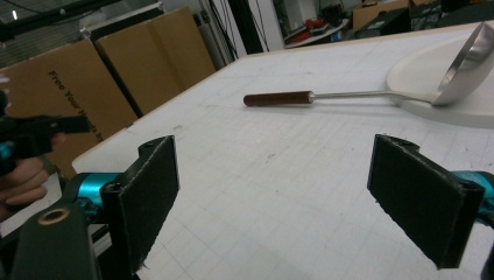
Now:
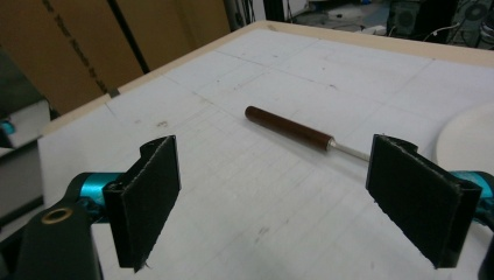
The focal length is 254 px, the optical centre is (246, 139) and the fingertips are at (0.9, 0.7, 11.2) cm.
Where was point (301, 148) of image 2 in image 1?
[291, 109]
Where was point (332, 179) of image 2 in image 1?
[317, 118]
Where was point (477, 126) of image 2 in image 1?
[412, 63]
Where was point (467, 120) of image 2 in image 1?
[406, 61]
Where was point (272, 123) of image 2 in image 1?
[265, 99]
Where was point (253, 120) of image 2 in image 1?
[251, 105]
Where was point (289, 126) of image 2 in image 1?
[278, 96]
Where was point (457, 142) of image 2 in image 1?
[400, 74]
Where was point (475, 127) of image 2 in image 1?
[412, 64]
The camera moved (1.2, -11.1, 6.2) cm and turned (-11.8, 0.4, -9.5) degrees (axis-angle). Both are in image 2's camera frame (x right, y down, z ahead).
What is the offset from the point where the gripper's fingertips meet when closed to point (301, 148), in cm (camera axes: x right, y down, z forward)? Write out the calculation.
Same point in image 1: (291, 109)
Lens distortion: small
Corrected for the turn = (291, 109) rotated by (11.8, -0.4, 9.5) degrees = (300, 62)
Disparity in y = 62 - 148 = -86 px
Pixels from centre = 62 - 139 = -77 px
Depth = (focal length · move down - pixels from centre · move ahead) / disparity = (254 · (-11.1) - (-77) · 6.2) / (-86) = (-2819.4 - (-477.4)) / (-86) = -2342 / (-86) = 27.2 cm
Right of the camera = (x - centre x) · depth / focal length = (301 - 246) · 27.2 / 254 = 5.9 cm
Down from the camera = (y - centre y) · depth / focal length = (148 - 139) · 27.2 / 254 = 1.0 cm
From the fingertips = (right, down, depth) - fingertips = (5.9, 1.0, 27.2) - (0.9, 0.7, 11.2) = (5.0, 0.3, 16.0) cm
If I closed now, would that point be between the fingertips? no
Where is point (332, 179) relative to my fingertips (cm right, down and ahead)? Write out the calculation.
Same point in image 1: (317, 118)
Lens distortion: small
Corrected for the turn = (317, 118) rotated by (11.8, -0.4, 9.5) degrees = (324, 77)
Disparity in y = 77 - 179 = -102 px
Pixels from centre = 77 - 139 = -62 px
Depth = (focal length · move down - pixels from centre · move ahead) / disparity = (254 · (-11.1) - (-62) · 6.2) / (-102) = (-2819.4 - (-384.4)) / (-102) = -2435 / (-102) = 23.9 cm
Right of the camera = (x - centre x) · depth / focal length = (332 - 246) · 23.9 / 254 = 8.1 cm
Down from the camera = (y - centre y) · depth / focal length = (179 - 139) · 23.9 / 254 = 3.8 cm
From the fingertips = (right, down, depth) - fingertips = (8.1, 3.8, 23.9) - (0.9, 0.7, 11.2) = (7.2, 3.1, 12.7) cm
If I closed now, would that point be between the fingertips? no
